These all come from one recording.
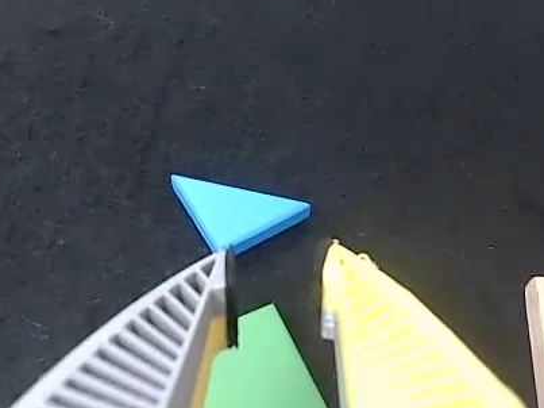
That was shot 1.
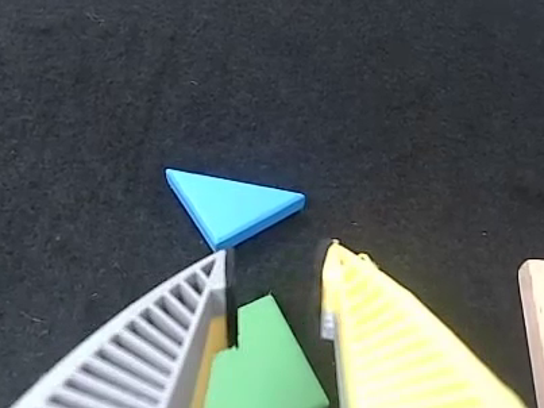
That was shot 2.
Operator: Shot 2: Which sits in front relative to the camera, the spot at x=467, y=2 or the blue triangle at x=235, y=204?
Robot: That would be the blue triangle at x=235, y=204.
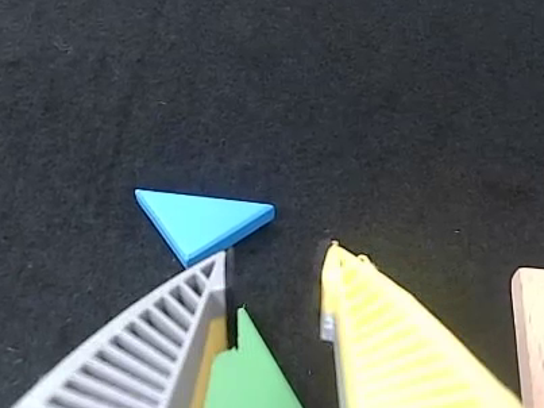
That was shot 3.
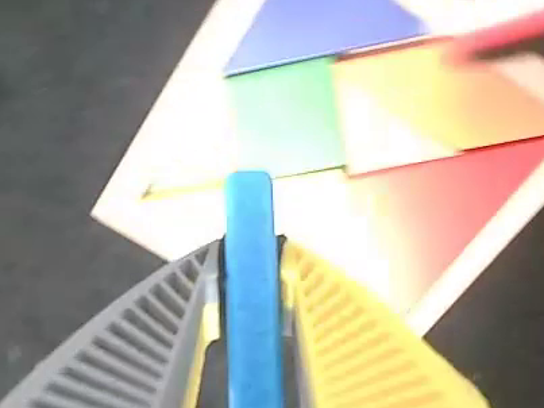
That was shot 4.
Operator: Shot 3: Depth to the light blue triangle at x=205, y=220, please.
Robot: The camera is 6.8 inches from the light blue triangle at x=205, y=220.
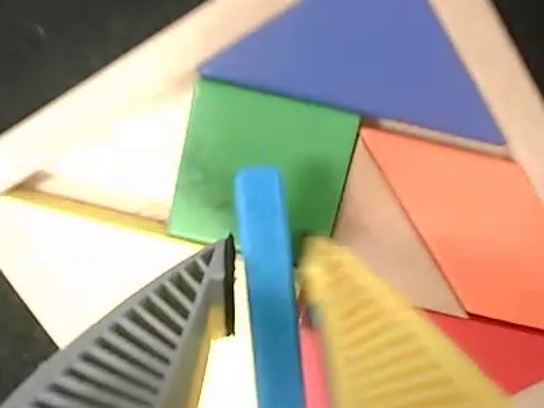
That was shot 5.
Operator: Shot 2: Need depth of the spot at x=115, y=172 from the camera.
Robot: 7.3 inches, roughly.
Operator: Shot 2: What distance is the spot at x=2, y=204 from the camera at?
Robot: Roughly 7.0 inches.
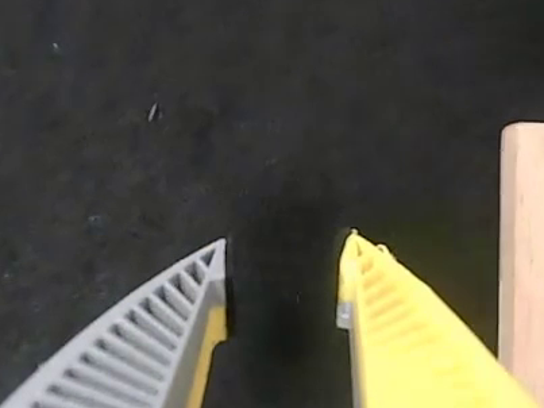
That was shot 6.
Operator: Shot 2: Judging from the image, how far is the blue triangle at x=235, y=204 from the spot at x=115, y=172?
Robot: Straight line: 1.6 inches.
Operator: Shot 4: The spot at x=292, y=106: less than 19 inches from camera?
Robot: yes
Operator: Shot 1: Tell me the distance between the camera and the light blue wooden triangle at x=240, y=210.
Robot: Close to 6.7 inches.
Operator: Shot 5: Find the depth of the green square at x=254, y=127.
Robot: I'd estimate 5.1 inches.
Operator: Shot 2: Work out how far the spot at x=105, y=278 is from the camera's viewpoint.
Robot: It's about 6.6 inches away.
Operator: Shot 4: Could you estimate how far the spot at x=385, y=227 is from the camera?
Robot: It's 8.2 inches away.
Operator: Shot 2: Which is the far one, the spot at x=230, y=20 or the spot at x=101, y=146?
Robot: Farther: the spot at x=230, y=20
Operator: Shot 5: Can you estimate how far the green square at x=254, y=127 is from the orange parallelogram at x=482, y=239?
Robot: It comes to 2.2 inches.
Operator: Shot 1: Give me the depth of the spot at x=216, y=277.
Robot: Maybe 4.6 inches.
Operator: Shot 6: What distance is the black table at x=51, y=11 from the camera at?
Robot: The black table at x=51, y=11 sits about 5.8 inches away.
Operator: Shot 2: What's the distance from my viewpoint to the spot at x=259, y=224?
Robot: Looks like 6.7 inches.
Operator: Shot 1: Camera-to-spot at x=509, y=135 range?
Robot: Looks like 7.8 inches.
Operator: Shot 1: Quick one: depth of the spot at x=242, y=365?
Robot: Its depth is about 5.9 inches.
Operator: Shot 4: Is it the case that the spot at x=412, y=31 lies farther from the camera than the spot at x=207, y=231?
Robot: no
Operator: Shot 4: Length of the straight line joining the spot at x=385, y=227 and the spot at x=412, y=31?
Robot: My estimate is 2.6 inches.
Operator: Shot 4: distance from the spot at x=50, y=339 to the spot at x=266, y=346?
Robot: The distance is about 5.9 inches.
